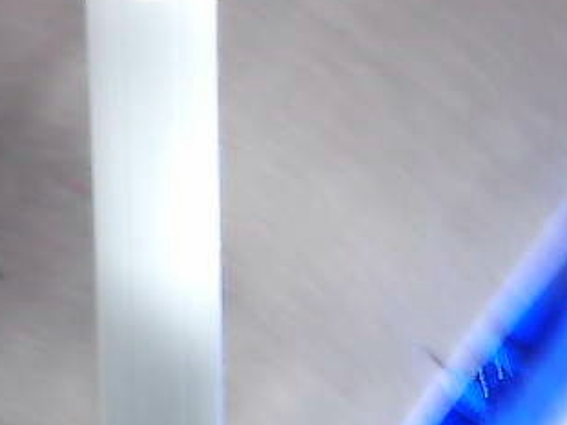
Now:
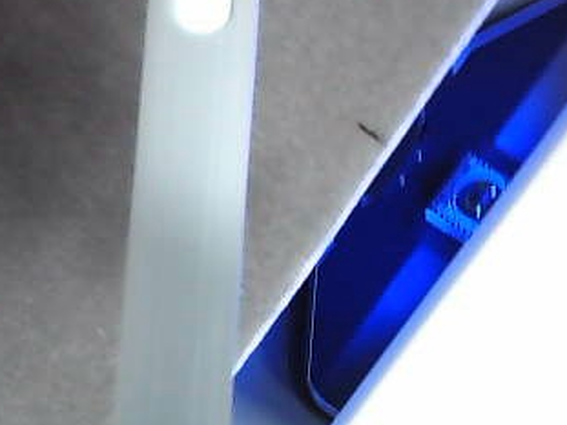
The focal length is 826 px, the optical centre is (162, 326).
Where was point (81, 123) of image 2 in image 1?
hidden
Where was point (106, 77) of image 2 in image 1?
hidden
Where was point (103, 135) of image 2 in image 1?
hidden
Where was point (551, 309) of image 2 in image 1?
out of view
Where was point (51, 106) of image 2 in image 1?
hidden
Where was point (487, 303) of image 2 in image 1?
out of view
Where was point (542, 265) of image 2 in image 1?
out of view
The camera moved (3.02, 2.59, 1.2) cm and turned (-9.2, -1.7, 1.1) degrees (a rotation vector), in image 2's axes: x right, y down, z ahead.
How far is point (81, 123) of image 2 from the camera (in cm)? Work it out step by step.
In image 1: hidden, so can't triangulate
Depth by eye ≈ 27.2 cm
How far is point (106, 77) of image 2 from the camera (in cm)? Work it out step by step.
In image 1: hidden, so can't triangulate
Depth by eye ≈ 26.9 cm
